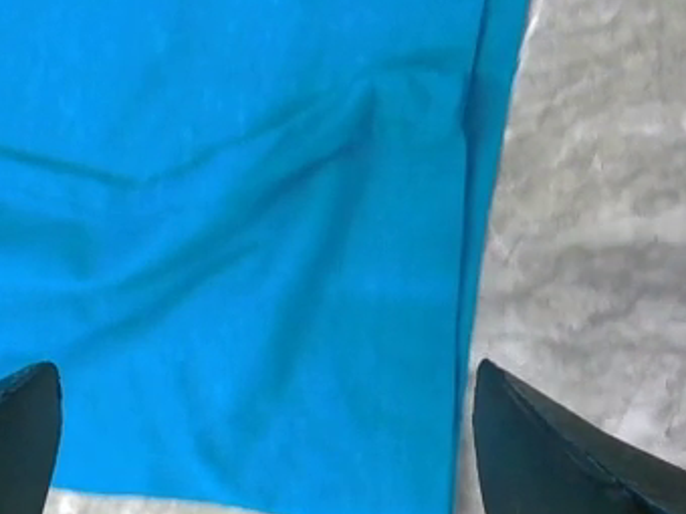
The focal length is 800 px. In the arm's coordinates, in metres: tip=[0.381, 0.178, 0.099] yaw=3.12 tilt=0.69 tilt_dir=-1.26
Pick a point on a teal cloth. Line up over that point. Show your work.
Teal cloth: at (116, 93)
Where the gripper would land: (351, 288)
Error right in the picture ≈ -0.070 m
Error up in the picture ≈ 0.054 m
Picture right, in the arm's axes = (cos(yaw), sin(yaw)) = (cos(3.12), sin(3.12)) = (-1.000, 0.022)
Picture up, in the arm's axes = (-sin(yaw), cos(yaw)) = (-0.022, -1.000)
Move = error right × picture right + error up × picture up = -0.070 × (-1.000, 0.022) + 0.054 × (-0.022, -1.000) = (0.069, -0.056) m
Goal = tip + move = (0.381, 0.178) + (0.069, -0.056) = (0.450, 0.122) m
Distance to move = √(0.069² + (-0.056)²) = 0.089 m
Lined up before the move (within 0.02 m)? 0.089 ≥ 0.02, so no
